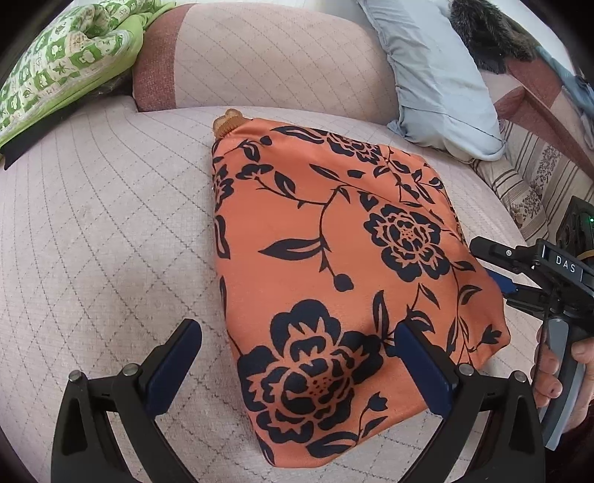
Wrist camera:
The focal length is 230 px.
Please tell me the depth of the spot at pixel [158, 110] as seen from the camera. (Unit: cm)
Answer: 28.3 cm
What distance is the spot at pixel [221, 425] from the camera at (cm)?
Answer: 10.7 cm
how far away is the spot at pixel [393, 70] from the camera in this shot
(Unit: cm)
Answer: 29.6 cm
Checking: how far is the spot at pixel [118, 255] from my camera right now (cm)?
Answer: 14.2 cm
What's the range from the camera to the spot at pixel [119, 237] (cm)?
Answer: 14.9 cm
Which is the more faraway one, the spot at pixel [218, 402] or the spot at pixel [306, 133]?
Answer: the spot at pixel [306, 133]
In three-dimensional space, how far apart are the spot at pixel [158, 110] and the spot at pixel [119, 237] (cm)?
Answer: 28.7 cm
